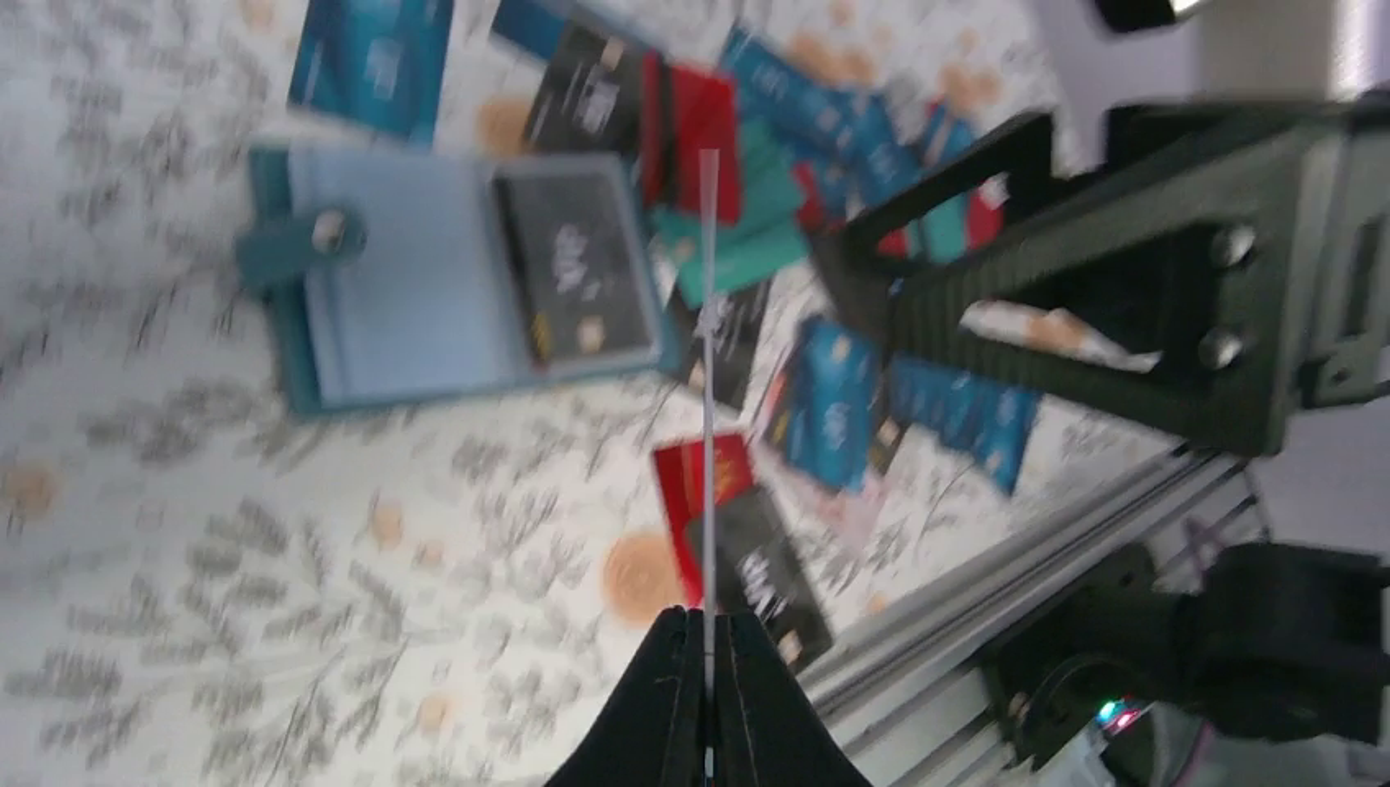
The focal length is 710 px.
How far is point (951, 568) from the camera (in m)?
0.403
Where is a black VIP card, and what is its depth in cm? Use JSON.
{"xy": [571, 254], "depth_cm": 30.3}
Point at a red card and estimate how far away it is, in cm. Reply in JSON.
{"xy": [687, 97], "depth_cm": 37.1}
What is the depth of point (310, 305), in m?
0.247
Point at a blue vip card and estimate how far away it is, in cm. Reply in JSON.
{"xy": [374, 45], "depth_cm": 29.2}
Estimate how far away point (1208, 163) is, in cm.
12.7
